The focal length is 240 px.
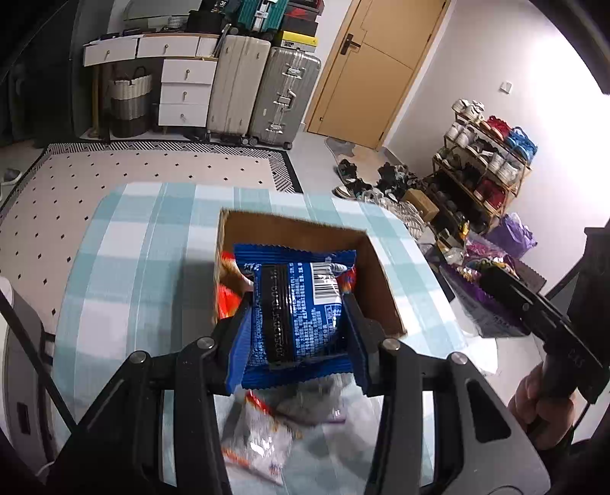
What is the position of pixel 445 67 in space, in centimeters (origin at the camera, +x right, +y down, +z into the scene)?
(162.4, -191.6, 168.4)

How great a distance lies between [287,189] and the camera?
5.139 ft

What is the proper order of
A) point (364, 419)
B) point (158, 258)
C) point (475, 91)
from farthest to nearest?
1. point (475, 91)
2. point (158, 258)
3. point (364, 419)

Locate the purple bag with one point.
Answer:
[492, 301]

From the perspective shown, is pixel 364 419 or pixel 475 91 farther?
pixel 475 91

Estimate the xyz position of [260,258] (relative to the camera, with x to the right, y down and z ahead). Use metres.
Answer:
(-0.022, 0.011, 0.134)

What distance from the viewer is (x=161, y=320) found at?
0.941ft

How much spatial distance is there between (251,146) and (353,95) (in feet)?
4.01

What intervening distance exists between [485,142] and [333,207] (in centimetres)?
167.3

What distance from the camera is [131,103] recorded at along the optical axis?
122.5cm

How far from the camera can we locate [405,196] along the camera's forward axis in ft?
6.00

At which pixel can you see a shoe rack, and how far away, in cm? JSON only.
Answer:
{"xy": [484, 168], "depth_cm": 133.7}

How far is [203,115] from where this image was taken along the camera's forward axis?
151.8cm

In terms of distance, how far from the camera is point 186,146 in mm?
1584

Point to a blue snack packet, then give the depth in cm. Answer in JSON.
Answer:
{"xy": [301, 305], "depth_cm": 10.5}

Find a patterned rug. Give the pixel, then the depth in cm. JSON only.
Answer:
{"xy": [114, 171], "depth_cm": 115.4}

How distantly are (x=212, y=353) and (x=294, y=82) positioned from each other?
5.958 feet

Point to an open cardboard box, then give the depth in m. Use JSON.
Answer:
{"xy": [378, 274], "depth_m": 0.332}

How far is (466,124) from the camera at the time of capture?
1385mm

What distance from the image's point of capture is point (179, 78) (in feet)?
4.03

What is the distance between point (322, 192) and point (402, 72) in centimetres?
177.7

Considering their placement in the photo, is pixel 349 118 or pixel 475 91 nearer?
pixel 475 91
